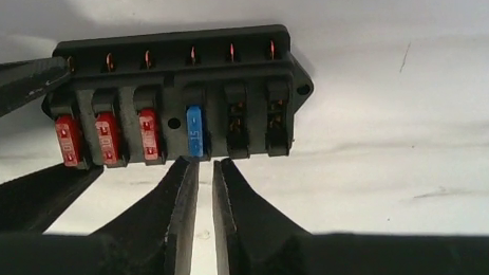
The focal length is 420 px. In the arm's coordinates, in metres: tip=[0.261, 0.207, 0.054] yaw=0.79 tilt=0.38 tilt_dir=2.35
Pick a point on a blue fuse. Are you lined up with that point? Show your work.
Blue fuse: at (193, 113)
Where the gripper would land: (197, 152)
Error right in the image ~ -0.001 m
Error up in the image ~ 0.016 m
Image right, in the arm's axes = (cos(yaw), sin(yaw)) = (cos(0.79), sin(0.79)) = (0.704, 0.710)
Image up, in the arm's axes = (-sin(yaw), cos(yaw)) = (-0.710, 0.704)
Move = error right * image right + error up * image up = -0.001 * (0.704, 0.710) + 0.016 * (-0.710, 0.704) = (-0.012, 0.011) m
Goal = tip + move = (0.261, 0.207) + (-0.012, 0.011) = (0.249, 0.218) m
Length of the move = sqrt((-0.012)**2 + 0.011**2) = 0.016 m
Lined up (within 0.02 m)? 0.016 < 0.02, so yes
